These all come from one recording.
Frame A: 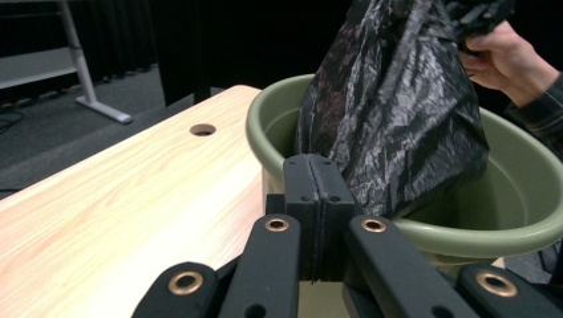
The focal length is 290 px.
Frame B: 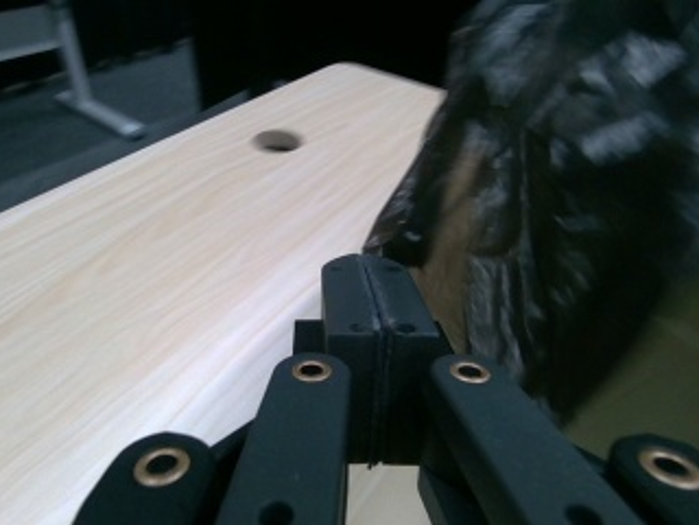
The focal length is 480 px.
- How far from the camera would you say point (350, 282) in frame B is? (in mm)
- 101 mm.
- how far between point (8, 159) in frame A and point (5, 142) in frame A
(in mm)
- 185 mm.
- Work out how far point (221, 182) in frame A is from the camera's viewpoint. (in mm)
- 444 mm.
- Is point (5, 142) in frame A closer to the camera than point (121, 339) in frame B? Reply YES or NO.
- NO.
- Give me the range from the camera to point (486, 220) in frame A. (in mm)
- 228 mm.
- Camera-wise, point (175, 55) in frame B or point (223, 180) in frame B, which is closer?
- Point (223, 180) in frame B.
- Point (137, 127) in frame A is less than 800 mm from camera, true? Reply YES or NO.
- NO.
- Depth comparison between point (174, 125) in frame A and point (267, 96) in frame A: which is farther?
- Point (174, 125) in frame A.
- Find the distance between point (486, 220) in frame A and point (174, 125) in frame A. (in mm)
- 518 mm.
